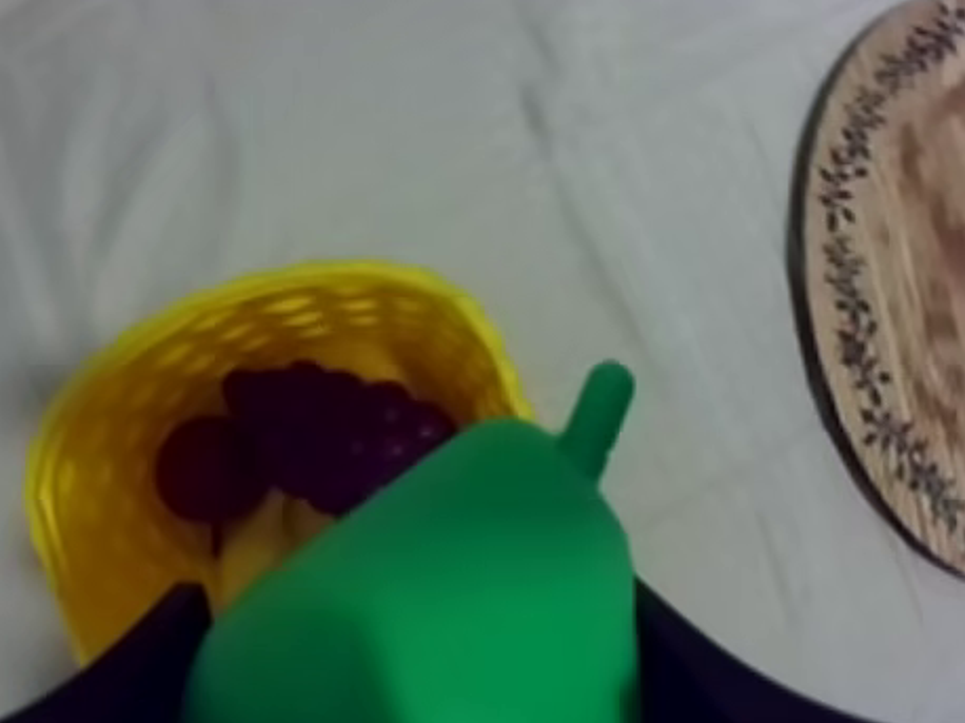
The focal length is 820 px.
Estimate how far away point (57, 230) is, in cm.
40.9
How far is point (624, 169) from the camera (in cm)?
36.9
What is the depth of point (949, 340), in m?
0.34
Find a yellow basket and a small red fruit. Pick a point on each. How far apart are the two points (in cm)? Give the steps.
Yellow basket: at (76, 456), depth ≈ 30.3 cm
Small red fruit: at (199, 471), depth ≈ 34.9 cm
Offset across the image ≈ 4.1 cm
Depth offset = 34.9 - 30.3 = 4.6 cm
Straight-line distance = √(offset across the image² + depth offset²) = √(4.1² + 4.6²) = 6.2 cm
